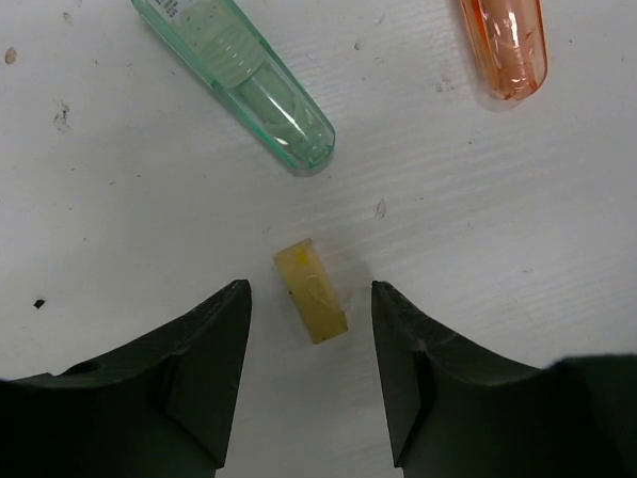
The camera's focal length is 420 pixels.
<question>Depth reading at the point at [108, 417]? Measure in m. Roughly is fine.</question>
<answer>0.05</answer>
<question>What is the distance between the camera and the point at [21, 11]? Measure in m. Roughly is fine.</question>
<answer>0.15</answer>
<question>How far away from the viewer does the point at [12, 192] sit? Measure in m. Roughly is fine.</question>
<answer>0.15</answer>
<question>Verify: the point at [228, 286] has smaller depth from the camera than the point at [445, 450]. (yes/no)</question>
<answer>No</answer>
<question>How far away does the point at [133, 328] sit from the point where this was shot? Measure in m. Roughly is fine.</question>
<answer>0.16</answer>
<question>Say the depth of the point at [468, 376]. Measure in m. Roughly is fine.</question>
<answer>0.06</answer>
